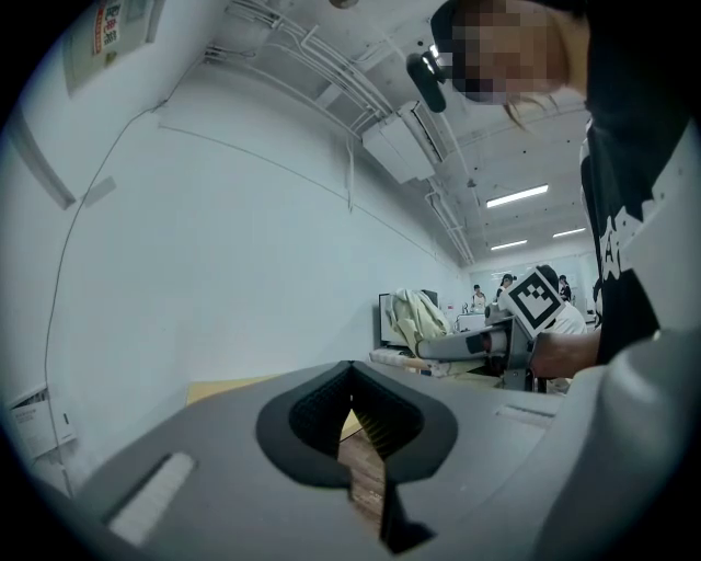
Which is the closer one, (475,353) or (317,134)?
(475,353)

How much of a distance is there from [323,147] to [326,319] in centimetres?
159.9

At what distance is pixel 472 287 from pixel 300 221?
625.9 centimetres

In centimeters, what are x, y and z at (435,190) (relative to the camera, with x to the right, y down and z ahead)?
(129.2, -135.2, 215.1)

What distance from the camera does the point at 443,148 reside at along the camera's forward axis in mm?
1532

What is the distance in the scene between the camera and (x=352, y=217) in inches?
58.89

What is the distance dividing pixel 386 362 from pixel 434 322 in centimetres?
107.6

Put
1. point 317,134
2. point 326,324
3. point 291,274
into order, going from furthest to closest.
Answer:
point 317,134
point 326,324
point 291,274

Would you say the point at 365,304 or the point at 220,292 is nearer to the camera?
the point at 220,292

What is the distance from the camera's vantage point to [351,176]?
1.507 meters

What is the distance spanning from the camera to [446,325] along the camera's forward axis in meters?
0.211

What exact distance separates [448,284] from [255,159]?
4.282m

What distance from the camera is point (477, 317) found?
46.21 inches

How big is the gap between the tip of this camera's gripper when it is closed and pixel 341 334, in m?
1.141

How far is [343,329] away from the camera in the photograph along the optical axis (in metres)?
1.214

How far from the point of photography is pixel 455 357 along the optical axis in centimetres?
15.6

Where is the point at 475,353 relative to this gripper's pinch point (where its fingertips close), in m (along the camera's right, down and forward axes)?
(0.129, 0.027, 0.036)

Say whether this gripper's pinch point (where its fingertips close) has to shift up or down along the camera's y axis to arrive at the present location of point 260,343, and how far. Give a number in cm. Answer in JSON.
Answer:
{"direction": "down", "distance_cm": 29.1}

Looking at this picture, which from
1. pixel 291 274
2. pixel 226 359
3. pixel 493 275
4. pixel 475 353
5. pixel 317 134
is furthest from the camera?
pixel 493 275

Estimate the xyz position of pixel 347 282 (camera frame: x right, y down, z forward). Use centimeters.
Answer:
(-1.5, 2.1, 132.9)

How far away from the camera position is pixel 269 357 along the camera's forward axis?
81.2cm

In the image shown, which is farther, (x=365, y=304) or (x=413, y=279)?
(x=413, y=279)

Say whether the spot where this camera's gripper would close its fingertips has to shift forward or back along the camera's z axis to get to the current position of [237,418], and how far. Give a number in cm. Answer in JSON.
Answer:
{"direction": "back", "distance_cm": 6.0}

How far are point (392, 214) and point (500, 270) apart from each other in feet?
17.083

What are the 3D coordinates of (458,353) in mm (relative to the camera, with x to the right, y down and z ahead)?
(120, 82, 155)

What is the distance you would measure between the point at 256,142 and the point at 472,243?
6375 millimetres

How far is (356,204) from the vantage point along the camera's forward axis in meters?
1.583
